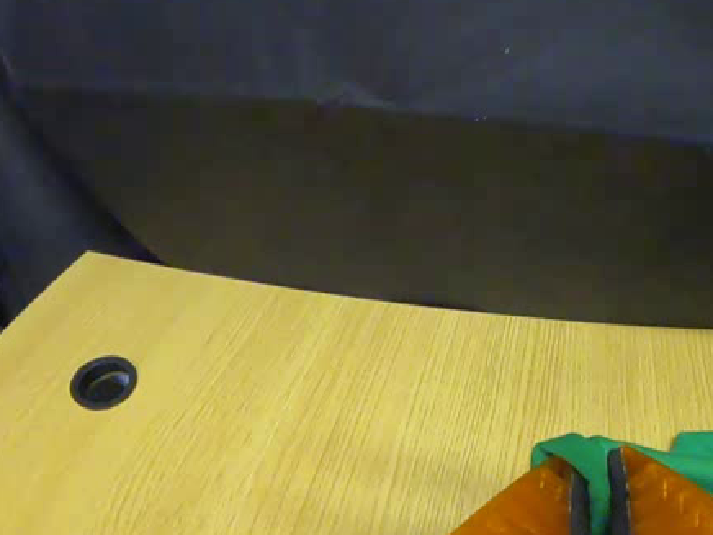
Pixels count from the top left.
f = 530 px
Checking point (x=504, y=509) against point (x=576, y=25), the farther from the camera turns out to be point (x=576, y=25).
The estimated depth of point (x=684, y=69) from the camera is 7.6 inches.
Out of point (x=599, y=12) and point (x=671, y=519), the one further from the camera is point (x=599, y=12).
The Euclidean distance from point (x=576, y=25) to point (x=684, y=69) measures 2.3 inches.
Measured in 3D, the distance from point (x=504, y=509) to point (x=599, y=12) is 9.2 inches.
